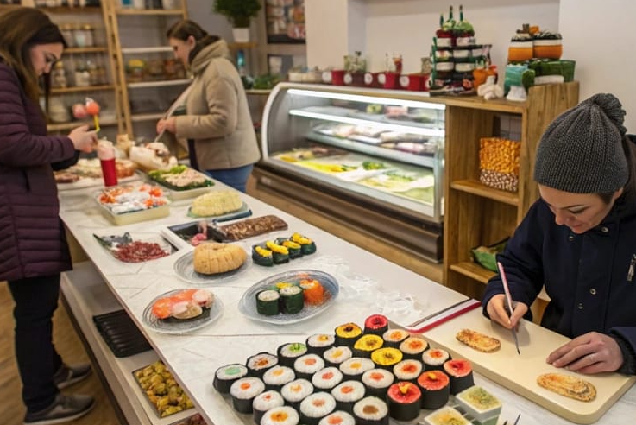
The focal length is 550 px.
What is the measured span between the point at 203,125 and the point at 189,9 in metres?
3.64

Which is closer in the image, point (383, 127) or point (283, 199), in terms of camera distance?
point (383, 127)

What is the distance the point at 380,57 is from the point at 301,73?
733mm

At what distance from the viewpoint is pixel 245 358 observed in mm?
1644

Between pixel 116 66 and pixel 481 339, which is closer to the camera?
pixel 481 339

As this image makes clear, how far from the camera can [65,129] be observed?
242 inches

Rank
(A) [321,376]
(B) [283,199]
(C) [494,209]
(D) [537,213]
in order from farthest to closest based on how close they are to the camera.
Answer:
(B) [283,199] → (C) [494,209] → (D) [537,213] → (A) [321,376]

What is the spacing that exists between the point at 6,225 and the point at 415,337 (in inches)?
75.8

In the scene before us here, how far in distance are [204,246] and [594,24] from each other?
2.12 m

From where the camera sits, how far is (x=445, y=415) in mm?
1235

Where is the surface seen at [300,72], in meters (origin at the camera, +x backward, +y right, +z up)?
(-4.77, -0.15, 1.22)

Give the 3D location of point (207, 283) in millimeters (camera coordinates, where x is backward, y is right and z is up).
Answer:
(-2142, -416, -270)

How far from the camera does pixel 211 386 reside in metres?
1.53

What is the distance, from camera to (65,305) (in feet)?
13.4

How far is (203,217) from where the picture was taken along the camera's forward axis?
292 cm

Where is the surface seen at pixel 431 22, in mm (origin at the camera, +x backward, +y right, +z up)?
(-3968, 845, 1405)

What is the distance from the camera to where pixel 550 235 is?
167 centimetres

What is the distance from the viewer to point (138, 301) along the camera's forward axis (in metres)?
2.05

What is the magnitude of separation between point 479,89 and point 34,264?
7.58 feet

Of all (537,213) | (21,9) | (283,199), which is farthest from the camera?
(283,199)

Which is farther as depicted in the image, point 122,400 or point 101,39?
point 101,39

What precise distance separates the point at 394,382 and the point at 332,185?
2.70 metres

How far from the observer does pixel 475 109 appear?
3.03 m
